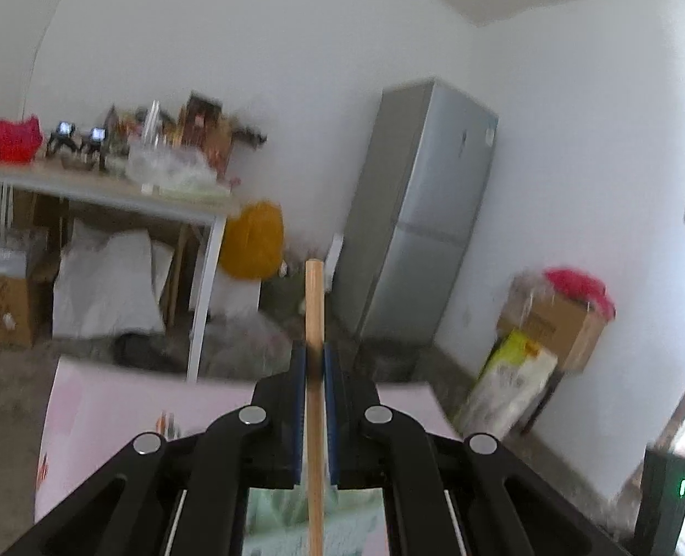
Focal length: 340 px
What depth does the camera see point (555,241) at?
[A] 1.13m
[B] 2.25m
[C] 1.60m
C
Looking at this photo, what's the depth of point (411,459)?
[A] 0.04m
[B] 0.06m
B
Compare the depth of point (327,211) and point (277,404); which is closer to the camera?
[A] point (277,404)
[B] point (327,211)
A
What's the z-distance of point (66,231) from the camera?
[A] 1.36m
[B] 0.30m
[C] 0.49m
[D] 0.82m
A
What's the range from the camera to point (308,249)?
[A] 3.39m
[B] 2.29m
B
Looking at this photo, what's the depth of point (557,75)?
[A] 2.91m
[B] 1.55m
B
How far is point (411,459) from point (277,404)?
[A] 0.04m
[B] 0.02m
A
